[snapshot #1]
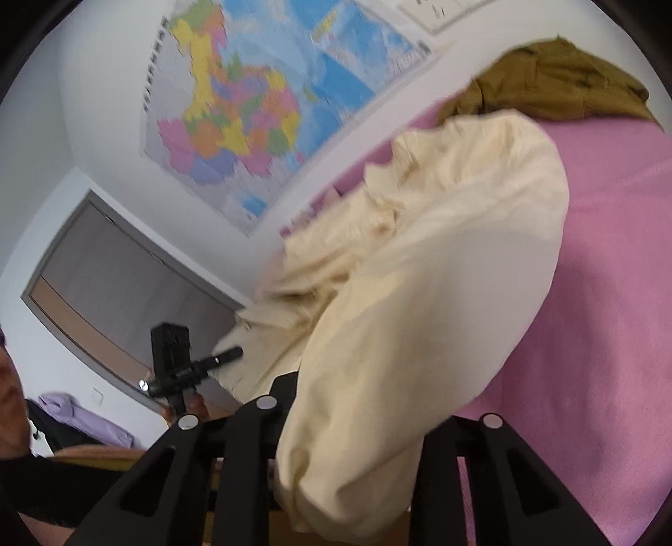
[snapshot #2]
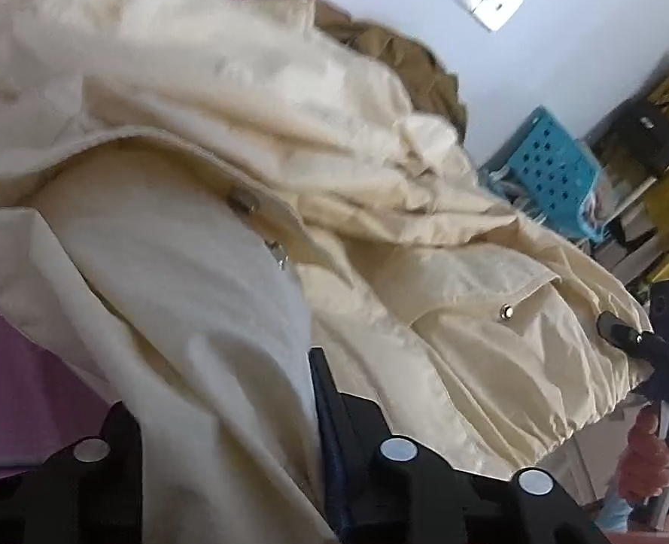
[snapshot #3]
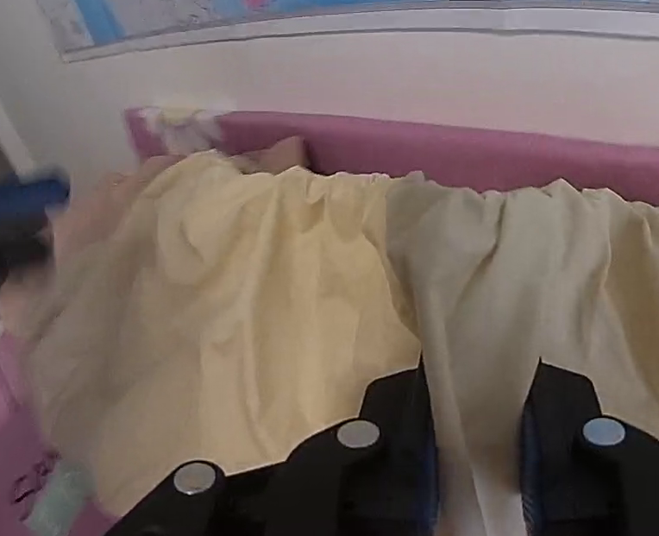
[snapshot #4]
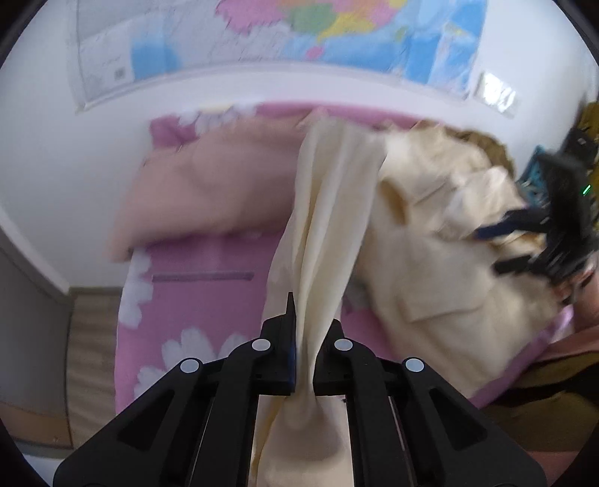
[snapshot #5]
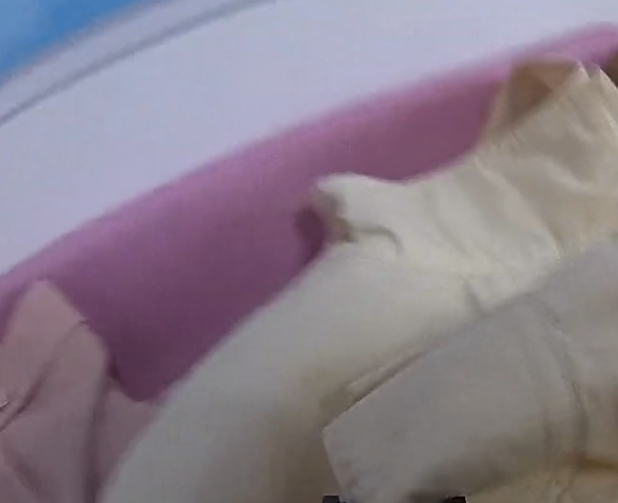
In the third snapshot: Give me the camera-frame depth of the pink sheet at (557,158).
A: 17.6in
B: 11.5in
B: 11.5in
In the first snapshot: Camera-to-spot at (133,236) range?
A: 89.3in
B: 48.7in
B: 48.7in
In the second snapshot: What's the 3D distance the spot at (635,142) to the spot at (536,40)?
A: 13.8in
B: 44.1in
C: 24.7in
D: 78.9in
C: 24.7in
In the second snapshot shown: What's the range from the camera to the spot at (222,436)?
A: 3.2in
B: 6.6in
A: 3.2in
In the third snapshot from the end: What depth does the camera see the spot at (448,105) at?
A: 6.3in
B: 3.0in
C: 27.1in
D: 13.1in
D: 13.1in
